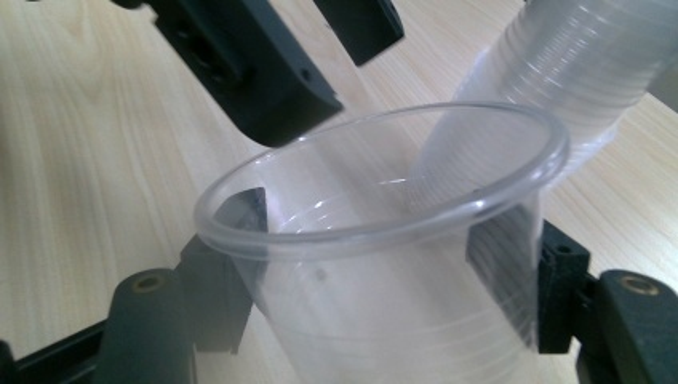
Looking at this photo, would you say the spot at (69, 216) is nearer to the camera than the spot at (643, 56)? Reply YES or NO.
NO.
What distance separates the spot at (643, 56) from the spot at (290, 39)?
12.9 cm.
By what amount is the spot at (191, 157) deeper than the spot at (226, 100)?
13.2 cm.
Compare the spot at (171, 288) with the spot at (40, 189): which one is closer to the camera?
The spot at (171, 288).
